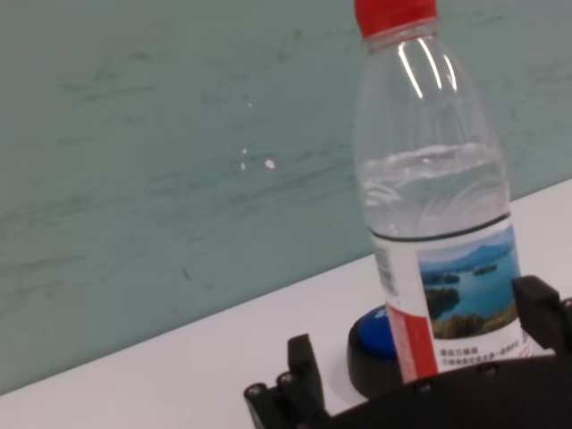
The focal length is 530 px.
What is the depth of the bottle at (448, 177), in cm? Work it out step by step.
Real size ≈ 5.9 cm
Endpoints: (360, 194), (504, 167)
Size in the image = sqrt((504 - 360)^2 + (194 - 167)^2) = 147 px
Depth = focal length * real size / size in the image = 530 * 5.9 / 147 = 21.3 cm
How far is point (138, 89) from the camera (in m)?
0.45
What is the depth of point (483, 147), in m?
0.21
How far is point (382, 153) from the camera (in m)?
0.22
